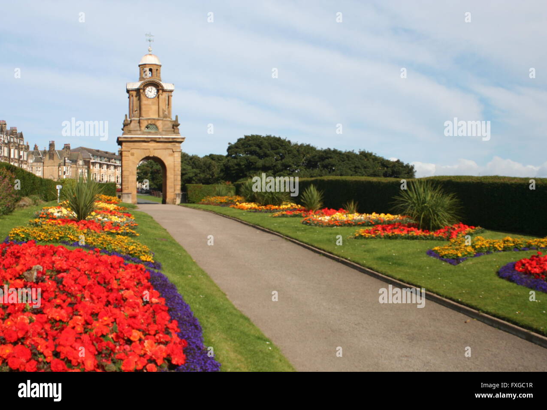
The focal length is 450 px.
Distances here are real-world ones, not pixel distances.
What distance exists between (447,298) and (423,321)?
135cm

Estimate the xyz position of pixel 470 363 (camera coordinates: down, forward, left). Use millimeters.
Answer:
(2380, 6769, -2955)

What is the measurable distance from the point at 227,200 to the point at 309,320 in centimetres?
2993

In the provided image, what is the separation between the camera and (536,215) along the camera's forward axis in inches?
630

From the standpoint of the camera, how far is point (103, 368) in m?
5.34

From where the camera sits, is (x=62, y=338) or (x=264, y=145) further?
(x=264, y=145)

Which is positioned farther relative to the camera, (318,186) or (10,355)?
(318,186)

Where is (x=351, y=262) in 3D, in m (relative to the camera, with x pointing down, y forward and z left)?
(1.67, 13.17, -2.27)

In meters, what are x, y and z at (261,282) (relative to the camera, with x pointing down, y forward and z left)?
(1.95, 11.41, 0.29)

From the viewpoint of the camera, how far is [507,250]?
13151mm

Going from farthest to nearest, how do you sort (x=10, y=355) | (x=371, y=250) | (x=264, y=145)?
(x=264, y=145), (x=371, y=250), (x=10, y=355)

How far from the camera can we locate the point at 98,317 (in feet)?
20.9

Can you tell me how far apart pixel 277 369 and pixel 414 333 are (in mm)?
3090

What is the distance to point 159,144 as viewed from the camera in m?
45.3

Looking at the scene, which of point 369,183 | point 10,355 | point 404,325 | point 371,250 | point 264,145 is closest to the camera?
point 10,355

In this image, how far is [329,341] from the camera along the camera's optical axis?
24.8 ft

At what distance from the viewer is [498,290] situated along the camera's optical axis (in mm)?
9659

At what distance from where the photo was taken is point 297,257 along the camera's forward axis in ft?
47.5

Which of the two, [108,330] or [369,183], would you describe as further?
[369,183]

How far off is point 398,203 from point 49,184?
3062cm

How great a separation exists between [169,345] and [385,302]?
5.57 m

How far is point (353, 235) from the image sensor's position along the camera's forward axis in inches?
677

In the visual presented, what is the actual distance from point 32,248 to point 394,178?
1875 centimetres
